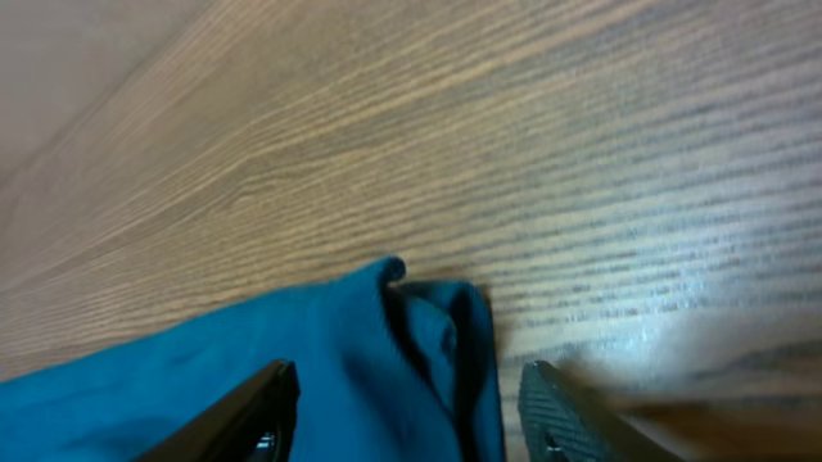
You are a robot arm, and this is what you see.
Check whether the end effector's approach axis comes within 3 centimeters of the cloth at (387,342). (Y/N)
Y
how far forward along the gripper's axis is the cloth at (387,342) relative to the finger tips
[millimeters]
Roughly 28 millimeters ahead of the tips.
